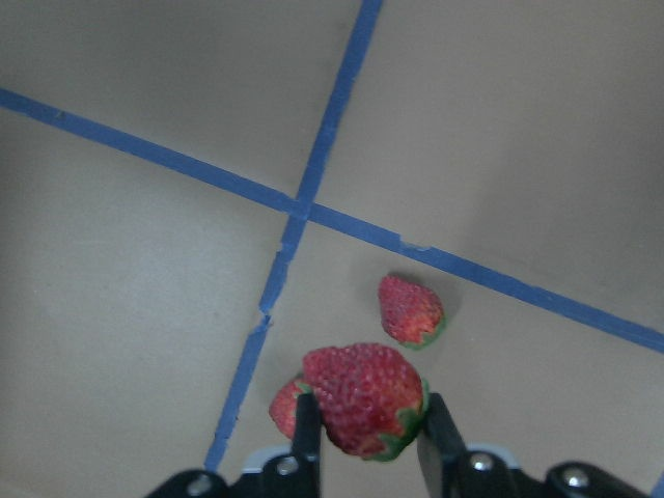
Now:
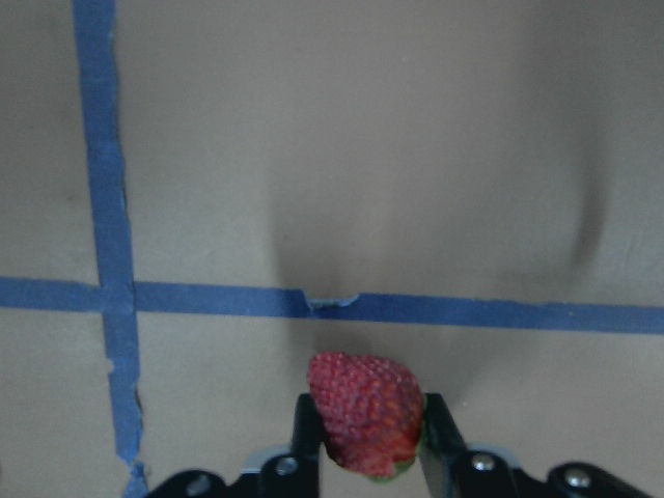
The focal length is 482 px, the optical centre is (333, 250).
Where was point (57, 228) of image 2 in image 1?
[288, 162]
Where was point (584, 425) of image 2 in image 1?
[542, 381]
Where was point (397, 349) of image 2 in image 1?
[442, 288]
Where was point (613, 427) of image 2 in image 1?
[561, 389]
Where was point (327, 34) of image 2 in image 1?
[456, 106]
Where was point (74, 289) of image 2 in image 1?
[281, 197]
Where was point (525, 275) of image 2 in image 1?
[527, 265]
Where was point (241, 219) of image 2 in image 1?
[382, 185]
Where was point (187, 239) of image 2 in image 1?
[350, 187]
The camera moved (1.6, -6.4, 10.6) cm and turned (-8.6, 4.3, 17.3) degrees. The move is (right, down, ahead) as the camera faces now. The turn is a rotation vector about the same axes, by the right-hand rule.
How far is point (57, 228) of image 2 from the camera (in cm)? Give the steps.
In image 1: (288, 162)
Lens distortion: small
Corrected for the turn = (288, 162) rotated by (8.6, -4.3, -17.3) degrees = (213, 108)
Disparity in x = 213 - 57 = 156 px
Pixels from centre = 213 - 333 = -120 px
Depth = (focal length * move right - pixels from centre * move ahead) / disparity = (482 * 1.6 - (-120) * 10.6) / 156 = (771.2 - (-1272)) / 156 = 2043.2 / 156 = 13.1 cm
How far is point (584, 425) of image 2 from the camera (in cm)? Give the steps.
In image 1: (542, 381)
Lens distortion: small
Corrected for the turn = (542, 381) rotated by (8.6, -4.3, -17.3) degrees = (514, 245)
Disparity in y = 245 - 425 = -180 px
Pixels from centre = 245 - 250 = -5 px
Depth = (focal length * move down - pixels from centre * move ahead) / disparity = (482 * (-6.4) - (-5) * 10.6) / (-180) = (-3084.8 - (-53)) / (-180) = -3031.8 / (-180) = 16.8 cm
